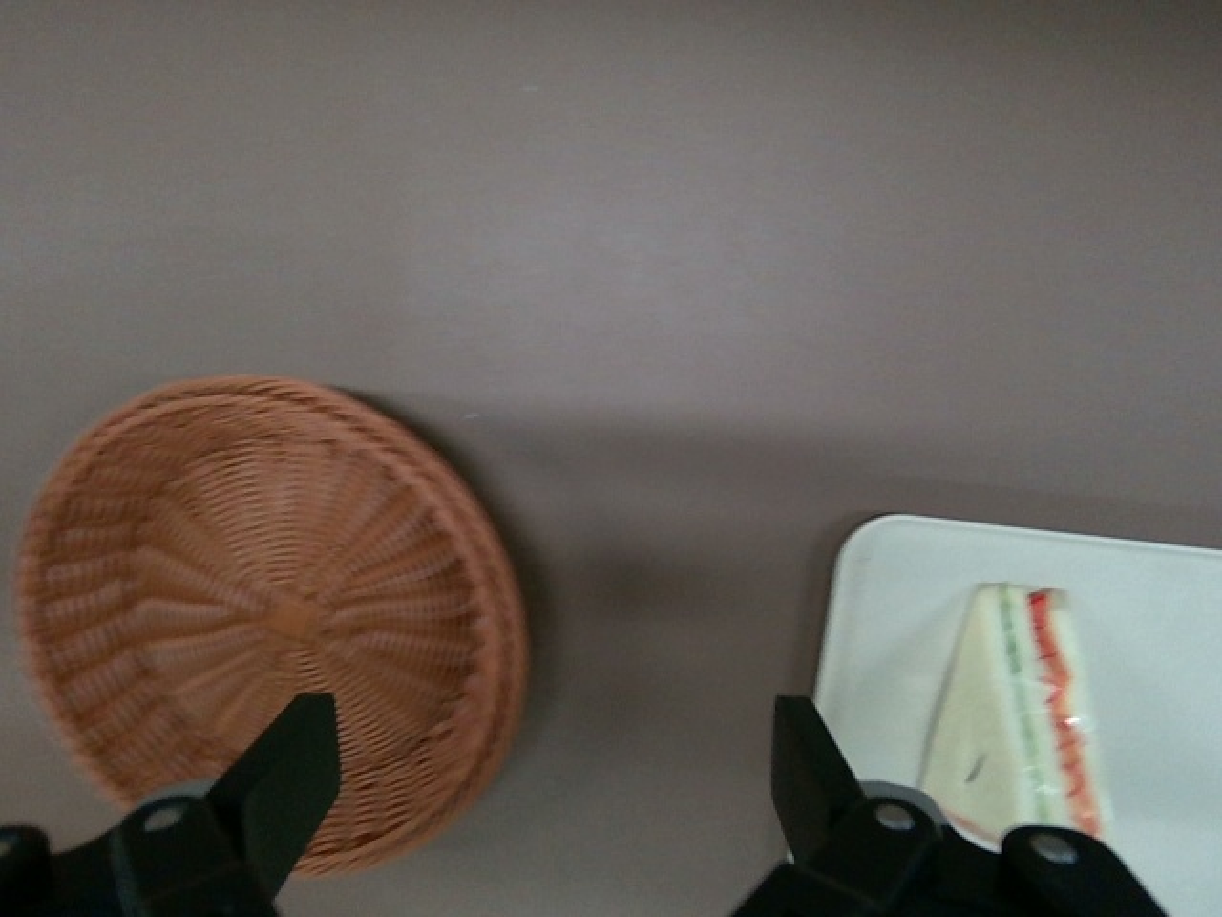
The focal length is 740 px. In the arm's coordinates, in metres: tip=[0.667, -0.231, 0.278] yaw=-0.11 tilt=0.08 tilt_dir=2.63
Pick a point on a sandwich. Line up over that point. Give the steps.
Sandwich: pixel (1012, 707)
Spot straight below the gripper: (626, 493)
Offset right in the image ≈ 0.206 m
Offset up in the image ≈ -0.107 m
Image right, in the arm's axes = (cos(yaw), sin(yaw)) = (cos(-0.11), sin(-0.11)) = (0.994, -0.110)
Image up, in the arm's axes = (-sin(yaw), cos(yaw)) = (0.110, 0.994)
Move = offset right × image right + offset up × image up = 0.206 × (0.994, -0.110) + (-0.107) × (0.110, 0.994) = (0.193, -0.129) m
Goal = tip + move = (0.667, -0.231) + (0.193, -0.129) = (0.860, -0.360) m
Length of the move = √(0.193² + (-0.129)²) = 0.232 m
Lined up already (within 0.02 m)? 0.232 ≥ 0.02, so no
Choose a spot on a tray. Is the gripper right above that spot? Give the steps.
Tray: pixel (900, 610)
Spot straight below the gripper: (626, 493)
Offset right in the image ≈ 0.161 m
Offset up in the image ≈ -0.070 m
Image right, in the arm's axes = (cos(yaw), sin(yaw)) = (cos(-0.11), sin(-0.11)) = (0.994, -0.110)
Image up, in the arm's axes = (-sin(yaw), cos(yaw)) = (0.110, 0.994)
Move = offset right × image right + offset up × image up = 0.161 × (0.994, -0.110) + (-0.070) × (0.110, 0.994) = (0.152, -0.087) m
Goal = tip + move = (0.667, -0.231) + (0.152, -0.087) = (0.819, -0.318) m
Length of the move = √(0.152² + (-0.087)²) = 0.175 m
Lined up (within 0.02 m)? 0.175 ≥ 0.02, so no
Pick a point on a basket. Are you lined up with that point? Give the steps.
Basket: pixel (268, 610)
Spot straight below the gripper: (626, 493)
Offset right in the image ≈ -0.220 m
Offset up in the image ≈ -0.071 m
Image right, in the arm's axes = (cos(yaw), sin(yaw)) = (cos(-0.11), sin(-0.11)) = (0.994, -0.110)
Image up, in the arm's axes = (-sin(yaw), cos(yaw)) = (0.110, 0.994)
Move = offset right × image right + offset up × image up = -0.220 × (0.994, -0.110) + (-0.071) × (0.110, 0.994) = (-0.226, -0.046) m
Goal = tip + move = (0.667, -0.231) + (-0.226, -0.046) = (0.441, -0.277) m
Length of the move = √((-0.226)² + (-0.046)²) = 0.231 m
Lined up (within 0.02 m)? 0.231 ≥ 0.02, so no
